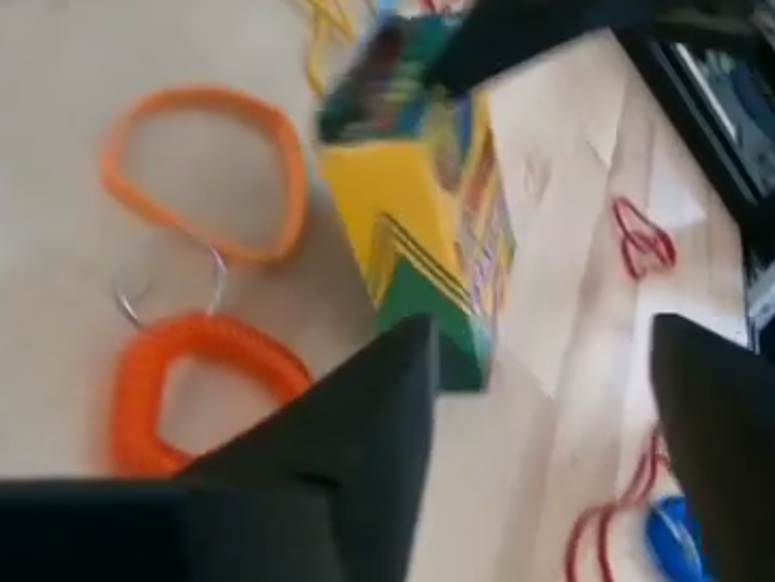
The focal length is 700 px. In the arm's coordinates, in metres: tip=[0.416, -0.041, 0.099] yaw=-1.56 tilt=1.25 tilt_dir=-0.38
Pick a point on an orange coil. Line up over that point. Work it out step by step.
Orange coil: pixel (195, 337)
Going straight down, the gripper lands at: (196, 503)
Error right in the picture ≈ -0.015 m
Error up in the picture ≈ 0.036 m
Picture right, in the arm's axes = (cos(yaw), sin(yaw)) = (cos(-1.56), sin(-1.56)) = (0.011, -1.000)
Picture up, in the arm's axes = (-sin(yaw), cos(yaw)) = (1.000, 0.011)
Move = error right × picture right + error up × picture up = -0.015 × (0.011, -1.000) + 0.036 × (1.000, 0.011) = (0.036, 0.015) m
Goal = tip + move = (0.416, -0.041) + (0.036, 0.015) = (0.452, -0.026) m
Length of the move = √(0.036² + 0.015²) = 0.039 m
Already lined up (within 0.02 m)? 0.039 ≥ 0.02, so no
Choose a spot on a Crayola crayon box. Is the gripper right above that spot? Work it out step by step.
Crayola crayon box: pixel (405, 144)
Going straight down, the gripper lands at: (196, 503)
Error right in the picture ≈ -0.008 m, after correcting for the viewing angle (in raw pixels, the point is right of the landing spot)
Error up in the picture ≈ 0.063 m
Picture right, in the arm's axes = (cos(yaw), sin(yaw)) = (cos(-1.56), sin(-1.56)) = (0.011, -1.000)
Picture up, in the arm's axes = (-sin(yaw), cos(yaw)) = (1.000, 0.011)
Move = error right × picture right + error up × picture up = -0.008 × (0.011, -1.000) + 0.063 × (1.000, 0.011) = (0.063, 0.009) m
Goal = tip + move = (0.416, -0.041) + (0.063, 0.009) = (0.479, -0.032) m
Length of the move = √(0.063² + 0.009²) = 0.064 m
Lined up (within 0.02 m)? 0.064 ≥ 0.02, so no
